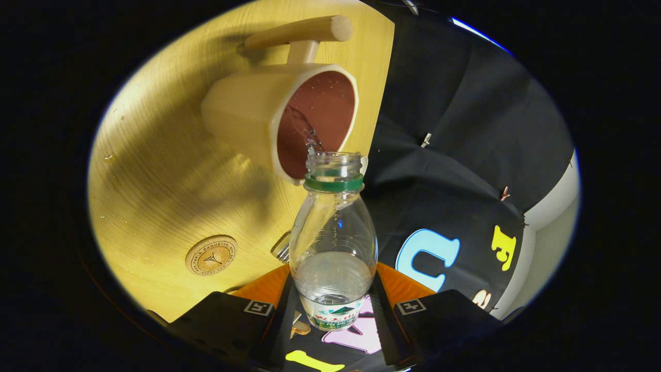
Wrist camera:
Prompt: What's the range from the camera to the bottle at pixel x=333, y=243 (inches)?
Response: 3.4

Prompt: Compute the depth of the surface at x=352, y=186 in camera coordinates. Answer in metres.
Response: 0.087

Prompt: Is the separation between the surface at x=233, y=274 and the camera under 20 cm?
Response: No

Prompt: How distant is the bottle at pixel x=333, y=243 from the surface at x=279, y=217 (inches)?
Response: 10.4

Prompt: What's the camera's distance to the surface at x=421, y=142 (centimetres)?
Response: 89.3

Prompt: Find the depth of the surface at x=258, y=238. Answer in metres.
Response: 0.285

